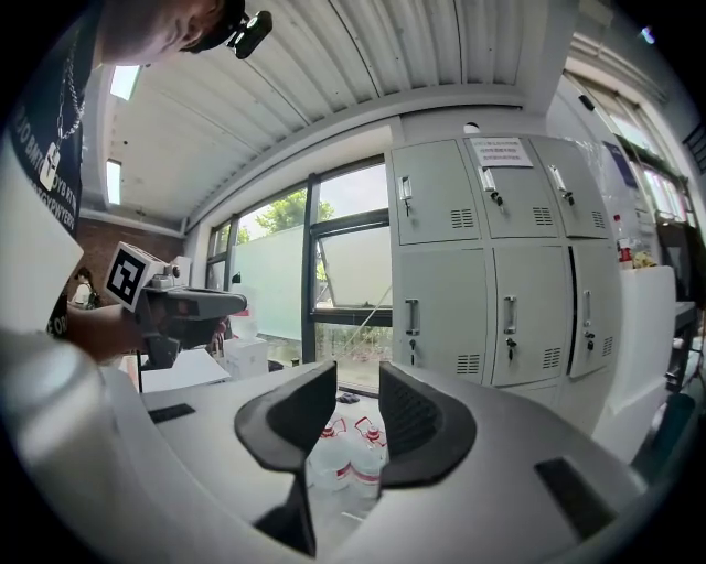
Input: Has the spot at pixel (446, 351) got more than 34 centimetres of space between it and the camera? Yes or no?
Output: Yes
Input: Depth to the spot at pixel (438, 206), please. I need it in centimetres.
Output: I'd estimate 49.2 centimetres.
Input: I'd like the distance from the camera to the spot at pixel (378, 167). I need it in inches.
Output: Estimated at 57.5 inches.
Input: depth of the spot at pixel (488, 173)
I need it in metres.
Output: 0.422 metres.
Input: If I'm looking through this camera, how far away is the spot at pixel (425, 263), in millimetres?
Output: Close to 489 millimetres.
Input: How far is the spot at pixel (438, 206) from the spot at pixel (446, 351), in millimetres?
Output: The distance is about 463 millimetres.
